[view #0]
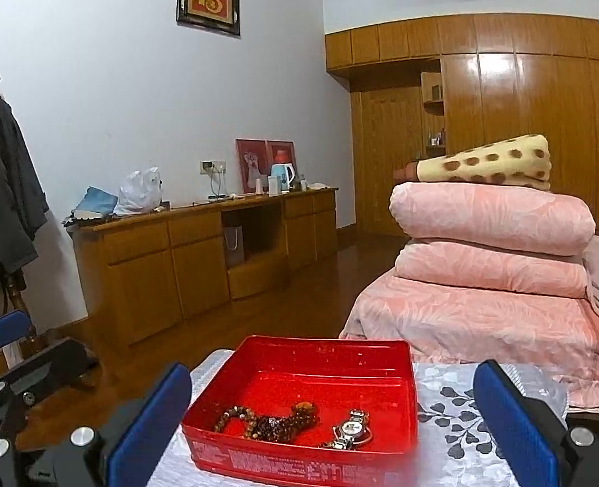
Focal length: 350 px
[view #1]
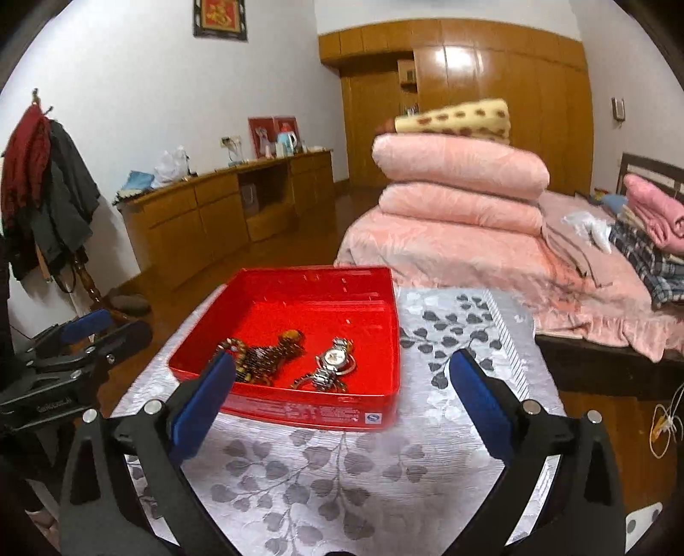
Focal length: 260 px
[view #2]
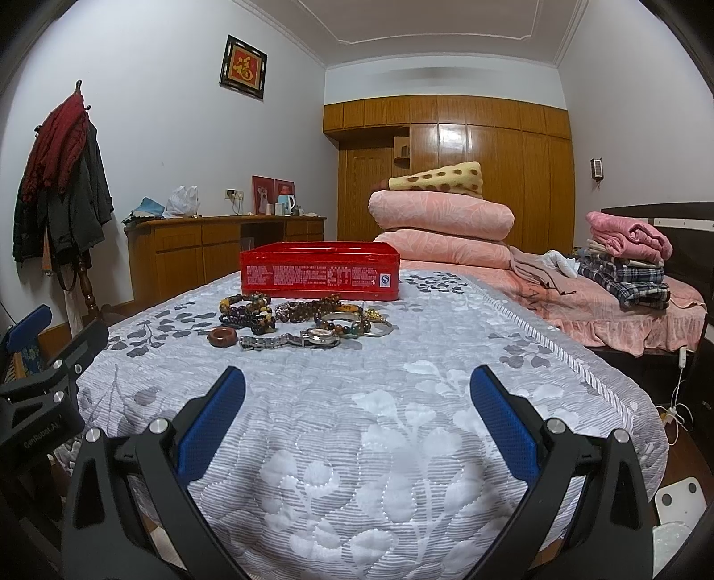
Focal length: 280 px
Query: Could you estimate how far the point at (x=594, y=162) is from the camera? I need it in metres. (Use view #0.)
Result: Somewhere near 2.25 metres.
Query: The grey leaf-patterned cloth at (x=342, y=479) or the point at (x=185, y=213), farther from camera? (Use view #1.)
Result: The point at (x=185, y=213) is deeper.
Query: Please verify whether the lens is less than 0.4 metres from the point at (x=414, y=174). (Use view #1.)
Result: No
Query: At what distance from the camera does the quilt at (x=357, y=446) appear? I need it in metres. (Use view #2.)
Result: Depth: 0.13 metres.
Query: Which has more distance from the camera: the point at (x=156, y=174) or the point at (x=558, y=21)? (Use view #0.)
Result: It would be the point at (x=558, y=21).
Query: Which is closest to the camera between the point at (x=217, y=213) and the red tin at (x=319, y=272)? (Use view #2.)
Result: I'd say the red tin at (x=319, y=272).
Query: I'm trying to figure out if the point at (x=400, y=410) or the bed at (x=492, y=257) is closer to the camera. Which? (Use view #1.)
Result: Closer: the point at (x=400, y=410)
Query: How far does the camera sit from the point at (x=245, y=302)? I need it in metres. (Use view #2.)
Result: It's 0.37 metres away.
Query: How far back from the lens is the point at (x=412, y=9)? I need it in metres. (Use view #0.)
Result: Roughly 2.93 metres.
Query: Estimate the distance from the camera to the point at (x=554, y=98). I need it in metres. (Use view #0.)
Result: Looks like 2.35 metres.
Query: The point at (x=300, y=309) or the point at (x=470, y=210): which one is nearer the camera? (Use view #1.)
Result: It's the point at (x=300, y=309).
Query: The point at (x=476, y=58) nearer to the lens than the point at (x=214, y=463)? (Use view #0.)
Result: No
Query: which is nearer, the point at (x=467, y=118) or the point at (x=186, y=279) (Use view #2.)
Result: Looks like the point at (x=186, y=279).
